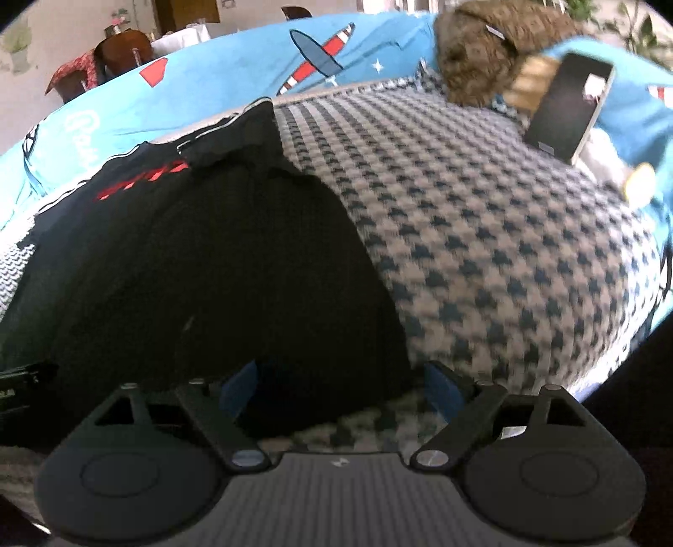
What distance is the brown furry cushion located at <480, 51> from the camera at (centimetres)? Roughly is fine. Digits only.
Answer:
29
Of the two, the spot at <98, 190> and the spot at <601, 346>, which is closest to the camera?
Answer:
spot at <601, 346>
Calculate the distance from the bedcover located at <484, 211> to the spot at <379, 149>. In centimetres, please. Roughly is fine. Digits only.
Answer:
14
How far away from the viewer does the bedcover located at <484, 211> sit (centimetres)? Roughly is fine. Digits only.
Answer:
21
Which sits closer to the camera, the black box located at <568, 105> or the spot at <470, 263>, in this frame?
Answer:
spot at <470, 263>
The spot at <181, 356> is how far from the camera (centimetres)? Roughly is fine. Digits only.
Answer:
16
